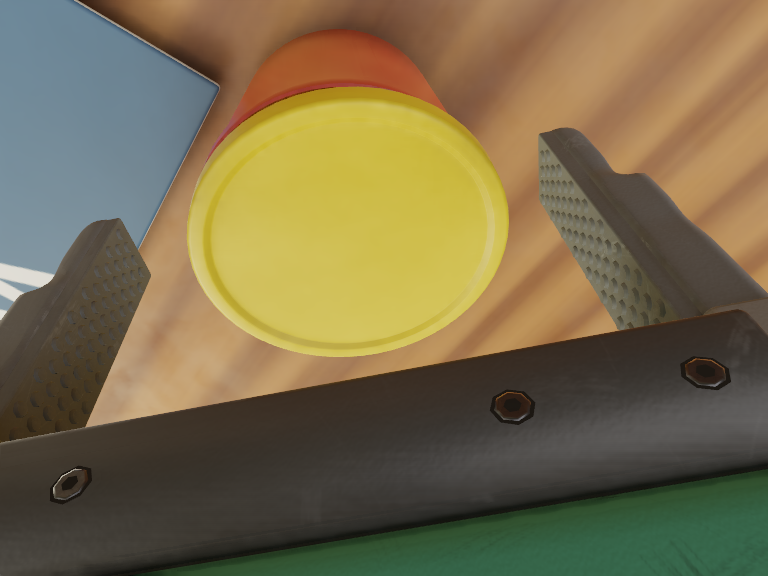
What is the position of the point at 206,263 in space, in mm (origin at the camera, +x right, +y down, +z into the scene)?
(-57, -8, 177)

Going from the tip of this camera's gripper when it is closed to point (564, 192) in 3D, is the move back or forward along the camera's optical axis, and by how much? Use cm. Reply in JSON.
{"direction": "back", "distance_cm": 2.4}

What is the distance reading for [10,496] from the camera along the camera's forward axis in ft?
0.207

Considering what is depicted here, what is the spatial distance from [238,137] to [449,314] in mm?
99

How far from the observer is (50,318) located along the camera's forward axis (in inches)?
4.51

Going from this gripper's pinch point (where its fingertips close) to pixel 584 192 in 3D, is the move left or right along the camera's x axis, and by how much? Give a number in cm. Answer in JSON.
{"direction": "right", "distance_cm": 5.6}

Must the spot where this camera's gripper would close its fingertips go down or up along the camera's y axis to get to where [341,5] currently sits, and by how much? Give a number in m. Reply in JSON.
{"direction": "up", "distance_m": 0.091}

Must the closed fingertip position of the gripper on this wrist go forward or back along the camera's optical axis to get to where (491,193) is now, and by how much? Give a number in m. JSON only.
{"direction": "forward", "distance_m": 0.022}

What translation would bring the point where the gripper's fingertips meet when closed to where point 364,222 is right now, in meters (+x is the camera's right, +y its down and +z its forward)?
(0.007, 0.001, 0.026)

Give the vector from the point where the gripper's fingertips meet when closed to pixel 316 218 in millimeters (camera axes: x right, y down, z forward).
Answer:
(-7, 0, 22)

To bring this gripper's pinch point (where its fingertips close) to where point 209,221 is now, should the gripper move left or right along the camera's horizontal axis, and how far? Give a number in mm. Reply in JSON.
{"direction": "left", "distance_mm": 39}

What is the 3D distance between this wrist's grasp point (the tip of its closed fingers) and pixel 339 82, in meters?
0.036

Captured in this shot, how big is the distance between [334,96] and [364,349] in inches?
3.94

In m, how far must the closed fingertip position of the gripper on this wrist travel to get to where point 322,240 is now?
0.030

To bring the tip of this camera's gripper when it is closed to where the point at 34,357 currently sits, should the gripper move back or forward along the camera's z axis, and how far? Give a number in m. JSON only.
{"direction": "back", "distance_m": 0.045}

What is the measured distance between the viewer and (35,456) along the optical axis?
67 millimetres

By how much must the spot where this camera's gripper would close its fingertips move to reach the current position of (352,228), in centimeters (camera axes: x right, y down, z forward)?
(0.4, 0.3, 2.7)

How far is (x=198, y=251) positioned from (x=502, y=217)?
3.83 inches

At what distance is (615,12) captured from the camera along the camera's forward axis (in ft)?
0.761

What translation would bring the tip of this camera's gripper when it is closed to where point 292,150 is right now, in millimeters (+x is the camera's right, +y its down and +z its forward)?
(-12, -17, 6)
